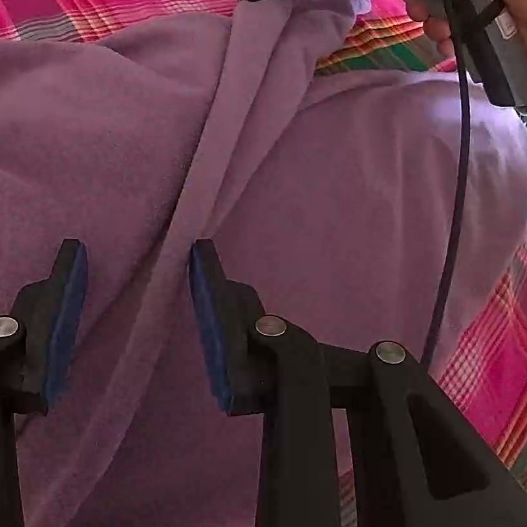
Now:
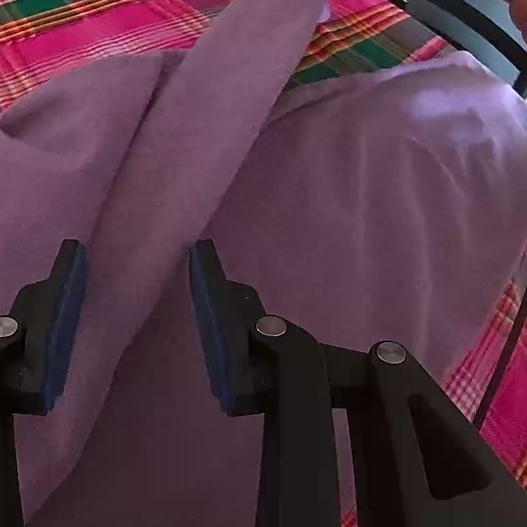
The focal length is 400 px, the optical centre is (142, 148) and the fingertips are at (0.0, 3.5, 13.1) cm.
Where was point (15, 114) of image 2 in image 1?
[119, 42]
